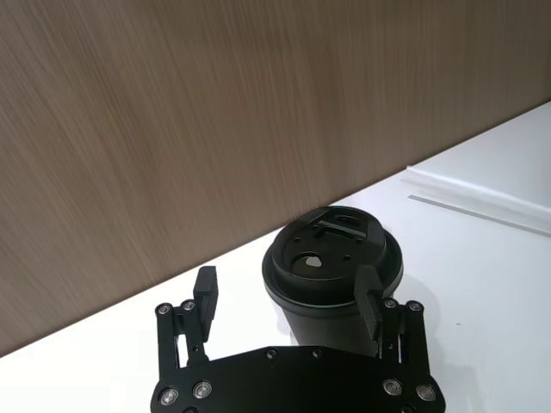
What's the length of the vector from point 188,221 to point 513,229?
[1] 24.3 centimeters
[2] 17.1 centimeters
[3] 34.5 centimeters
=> 3
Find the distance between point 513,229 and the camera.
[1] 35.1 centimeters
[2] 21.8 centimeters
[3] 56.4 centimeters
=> 1
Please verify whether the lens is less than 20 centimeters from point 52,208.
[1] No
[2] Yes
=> 1
